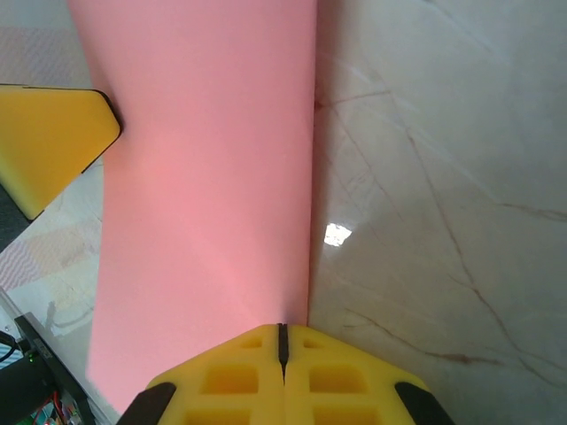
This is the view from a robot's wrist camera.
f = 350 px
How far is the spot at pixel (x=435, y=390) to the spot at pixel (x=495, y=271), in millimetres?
30 millimetres
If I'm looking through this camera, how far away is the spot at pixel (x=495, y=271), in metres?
0.054 metres
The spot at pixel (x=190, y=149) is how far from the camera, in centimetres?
9.5 centimetres
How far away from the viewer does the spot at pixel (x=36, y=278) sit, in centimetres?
30.9 centimetres
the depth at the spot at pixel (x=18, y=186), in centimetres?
9.1 centimetres
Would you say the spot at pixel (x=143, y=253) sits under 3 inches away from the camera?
No
